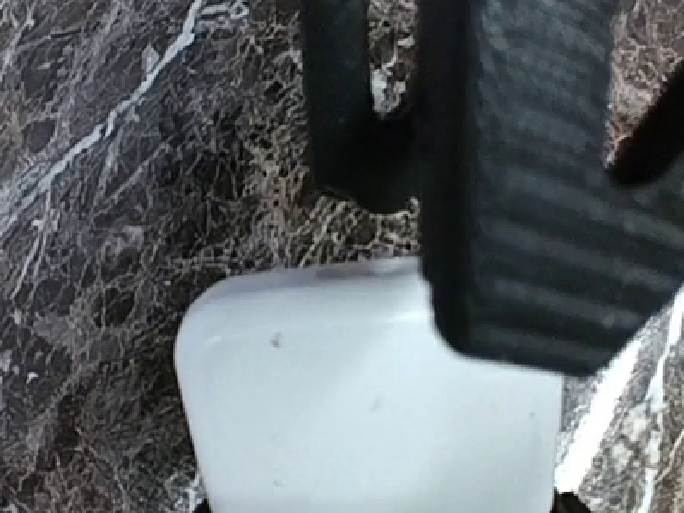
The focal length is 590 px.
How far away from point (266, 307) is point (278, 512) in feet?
0.099

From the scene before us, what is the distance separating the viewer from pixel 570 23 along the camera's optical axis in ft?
0.100

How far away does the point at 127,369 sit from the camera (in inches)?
8.38

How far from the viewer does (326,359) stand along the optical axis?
2.87 inches

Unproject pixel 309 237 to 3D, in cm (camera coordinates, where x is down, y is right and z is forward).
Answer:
(-0.7, -1.2, 21.5)

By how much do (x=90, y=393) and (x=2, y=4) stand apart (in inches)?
7.60

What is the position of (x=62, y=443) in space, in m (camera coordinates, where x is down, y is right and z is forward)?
(0.076, -0.112, 0.210)

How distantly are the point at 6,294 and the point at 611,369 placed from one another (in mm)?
243

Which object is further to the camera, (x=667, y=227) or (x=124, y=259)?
(x=124, y=259)

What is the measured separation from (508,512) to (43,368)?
0.649ft

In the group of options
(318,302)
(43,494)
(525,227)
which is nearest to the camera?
(525,227)

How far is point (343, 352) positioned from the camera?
73 millimetres

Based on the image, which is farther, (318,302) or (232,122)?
(232,122)

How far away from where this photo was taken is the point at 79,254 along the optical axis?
0.220m

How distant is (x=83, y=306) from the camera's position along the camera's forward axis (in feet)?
0.713

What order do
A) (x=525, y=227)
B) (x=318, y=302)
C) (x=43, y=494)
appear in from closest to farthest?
(x=525, y=227)
(x=318, y=302)
(x=43, y=494)

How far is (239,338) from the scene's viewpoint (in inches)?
2.88

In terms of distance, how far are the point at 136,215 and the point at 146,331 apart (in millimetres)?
45

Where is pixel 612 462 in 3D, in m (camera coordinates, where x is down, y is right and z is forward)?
(0.079, 0.100, 0.196)

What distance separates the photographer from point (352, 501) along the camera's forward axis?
78 mm

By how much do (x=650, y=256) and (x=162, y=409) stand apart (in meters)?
0.202

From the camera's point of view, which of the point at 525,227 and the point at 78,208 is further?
the point at 78,208

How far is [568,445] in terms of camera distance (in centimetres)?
19.8
